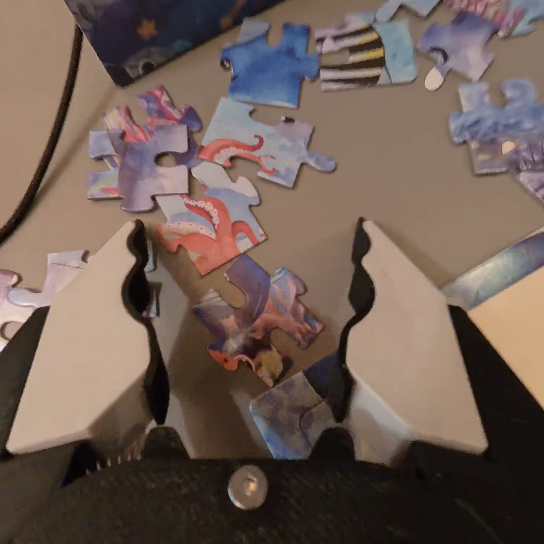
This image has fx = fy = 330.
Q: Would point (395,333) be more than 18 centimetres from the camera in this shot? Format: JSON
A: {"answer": false}
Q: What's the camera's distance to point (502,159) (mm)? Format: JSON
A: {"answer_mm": 156}
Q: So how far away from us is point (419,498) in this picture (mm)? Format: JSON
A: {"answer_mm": 52}
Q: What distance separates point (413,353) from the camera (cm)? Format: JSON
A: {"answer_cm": 8.0}
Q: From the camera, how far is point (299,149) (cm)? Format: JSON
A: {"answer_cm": 15.4}
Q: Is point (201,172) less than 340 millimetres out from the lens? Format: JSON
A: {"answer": true}
